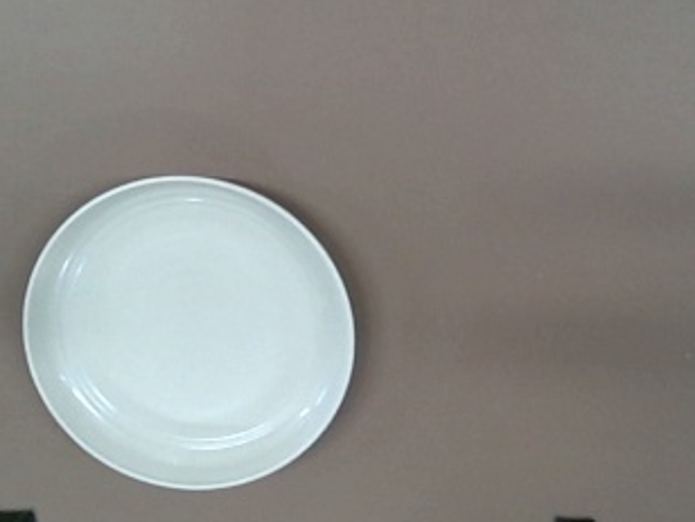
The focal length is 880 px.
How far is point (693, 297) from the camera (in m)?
0.533
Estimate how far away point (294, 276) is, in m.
0.527
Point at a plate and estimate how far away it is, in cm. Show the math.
Position in the image: (186, 310)
Endpoints: (23, 333), (353, 333)
Size in pixels = 353 - 23 = 330 px
Physical size ≈ 19.8 cm
Depth = focal length · physical size / size in pixels = 880 · 19.8 / 330 = 52.8 cm
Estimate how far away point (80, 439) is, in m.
0.539
